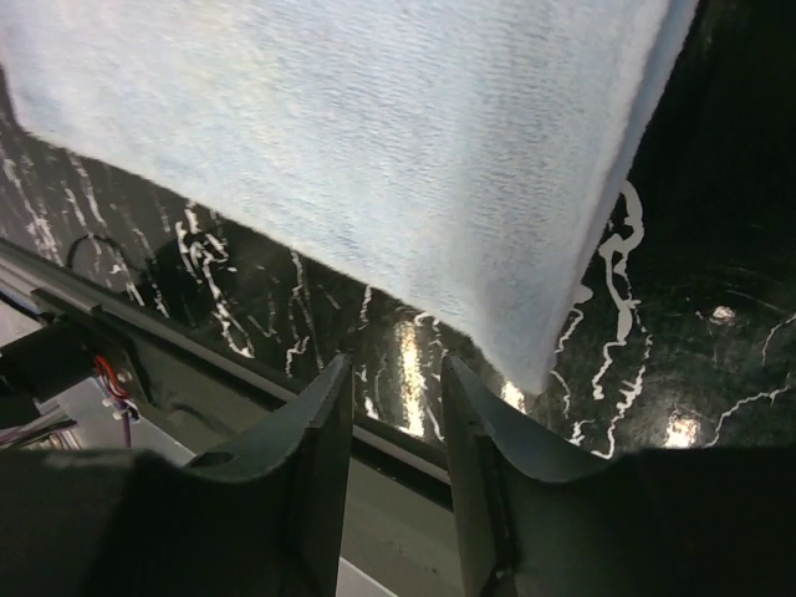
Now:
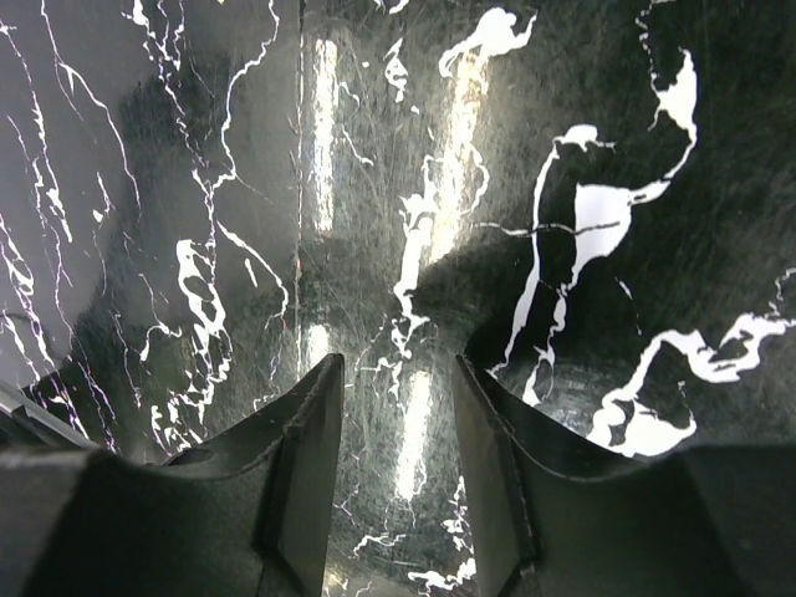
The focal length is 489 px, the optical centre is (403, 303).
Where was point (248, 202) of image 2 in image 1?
out of view
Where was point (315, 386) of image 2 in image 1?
on the gripper
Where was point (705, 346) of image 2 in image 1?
out of view
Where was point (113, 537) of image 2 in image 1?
on the gripper
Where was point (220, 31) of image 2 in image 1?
out of view
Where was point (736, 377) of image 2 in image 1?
out of view
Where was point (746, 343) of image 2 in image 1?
out of view
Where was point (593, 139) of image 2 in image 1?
out of view
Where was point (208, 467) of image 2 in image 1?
on the gripper
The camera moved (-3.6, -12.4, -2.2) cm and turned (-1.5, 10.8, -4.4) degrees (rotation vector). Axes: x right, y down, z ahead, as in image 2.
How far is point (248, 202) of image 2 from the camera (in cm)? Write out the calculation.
Same point in image 1: out of view, so can't triangulate
Estimated depth ≈ 16.7 cm
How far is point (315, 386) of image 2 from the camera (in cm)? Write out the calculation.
Same point in image 1: it moves with the camera, so can't triangulate
Estimated depth ≈ 11.5 cm
